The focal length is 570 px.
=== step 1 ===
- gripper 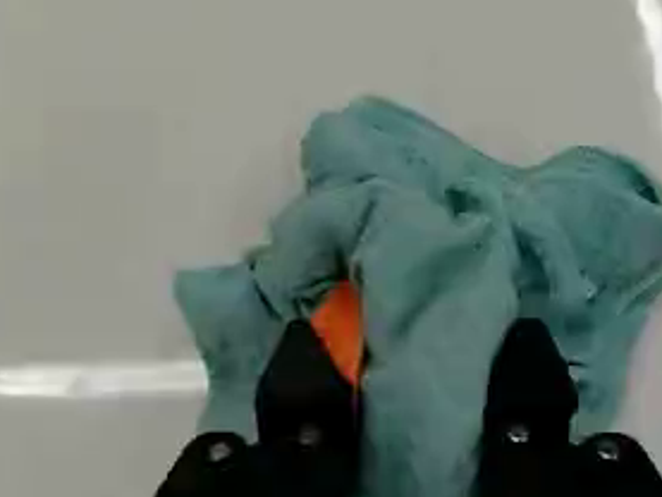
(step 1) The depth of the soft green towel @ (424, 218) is one hundred seventy millimetres.
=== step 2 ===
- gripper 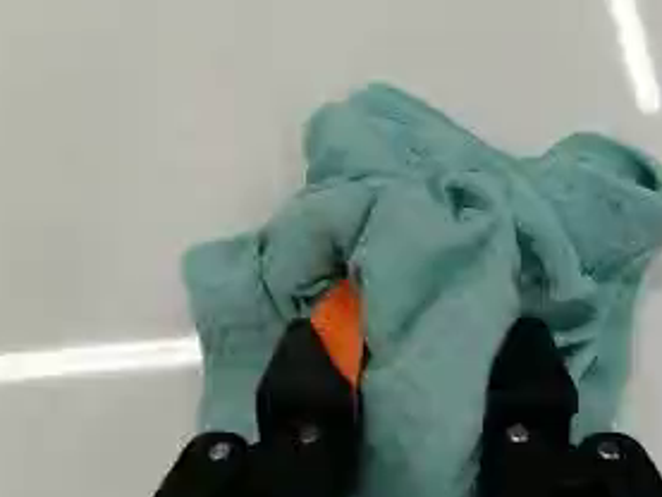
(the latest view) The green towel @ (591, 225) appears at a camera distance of one hundred ninety-one millimetres.
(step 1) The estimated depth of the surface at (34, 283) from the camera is two hundred forty-five millimetres.
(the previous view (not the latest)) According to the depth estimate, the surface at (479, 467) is one hundred thirty millimetres from the camera.
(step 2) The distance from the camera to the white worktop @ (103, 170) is two hundred fifty-seven millimetres.
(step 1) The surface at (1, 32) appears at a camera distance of three hundred one millimetres.
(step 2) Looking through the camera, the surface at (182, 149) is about two hundred fifty-six millimetres away.
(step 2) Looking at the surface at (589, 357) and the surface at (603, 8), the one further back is the surface at (603, 8).
